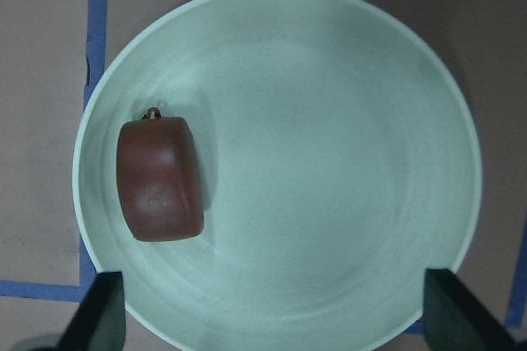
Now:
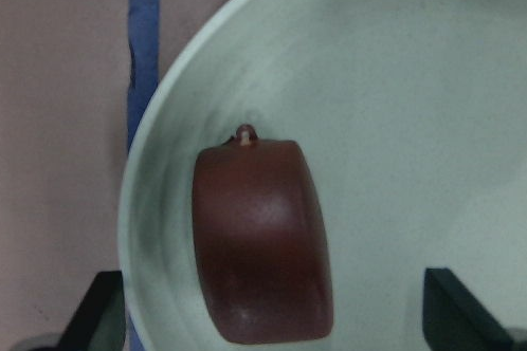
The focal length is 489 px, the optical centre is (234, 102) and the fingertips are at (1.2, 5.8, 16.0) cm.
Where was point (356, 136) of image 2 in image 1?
[224, 118]
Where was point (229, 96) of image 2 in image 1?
[145, 91]
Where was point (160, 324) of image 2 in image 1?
[97, 235]
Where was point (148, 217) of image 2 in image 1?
[92, 165]
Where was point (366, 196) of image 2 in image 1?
[231, 156]
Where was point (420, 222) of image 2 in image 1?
[265, 174]
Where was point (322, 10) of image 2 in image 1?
[199, 40]
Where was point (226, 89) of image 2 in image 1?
[143, 86]
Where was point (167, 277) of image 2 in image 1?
[104, 206]
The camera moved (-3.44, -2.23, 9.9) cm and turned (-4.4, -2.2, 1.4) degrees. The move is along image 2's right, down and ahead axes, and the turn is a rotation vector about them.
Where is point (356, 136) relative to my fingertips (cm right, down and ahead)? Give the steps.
Match in image 1: (224, 118)
Lens distortion: small
With the camera's turn undone = (224, 118) rotated by (4.4, 2.2, -1.4) degrees = (243, 80)
Disparity in x = 243 - 356 = -113 px
Pixels from centre = 243 - 234 = 9 px
Depth = (focal length × move right - pixels from centre × move ahead) / disparity = (489 × (-3.44) - 9 × 9.9) / (-113) = (-1682.16 - 89.1) / (-113) = -1771.26 / (-113) = 15.7 cm
Right of the camera = (x - centre x) × depth / focal length = (356 - 234) × 15.7 / 489 = 3.9 cm
Down from the camera = (y - centre y) × depth / focal length = (136 - 102) × 15.7 / 489 = 1.1 cm
From the fingertips = (right, down, depth) - fingertips = (3.9, 1.1, 15.7) - (1.2, 5.8, 16.0) = (2.7, -4.7, -0.3) cm
Is that point where the fingertips would close? no
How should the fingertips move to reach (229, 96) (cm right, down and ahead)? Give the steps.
Match in image 1: (145, 91)
Lens distortion: small
With the camera's turn undone = (145, 91) rotated by (4.4, 2.2, -1.4) degrees = (163, 55)
Disparity in x = 163 - 229 = -66 px
Pixels from centre = 163 - 234 = -71 px
Depth = (focal length × move right - pixels from centre × move ahead) / disparity = (489 × (-3.44) - (-71) × 9.9) / (-66) = (-1682.16 - (-702.9)) / (-66) = -979.26 / (-66) = 14.8 cm
Right of the camera = (x - centre x) × depth / focal length = (229 - 234) × 14.8 / 489 = -0.2 cm
Down from the camera = (y - centre y) × depth / focal length = (96 - 102) × 14.8 / 489 = -0.2 cm
From the fingertips = (right, down, depth) - fingertips = (-0.2, -0.2, 14.8) - (1.2, 5.8, 16.0) = (-1.4, -6.0, -1.2) cm
Is that point where the fingertips would close? no
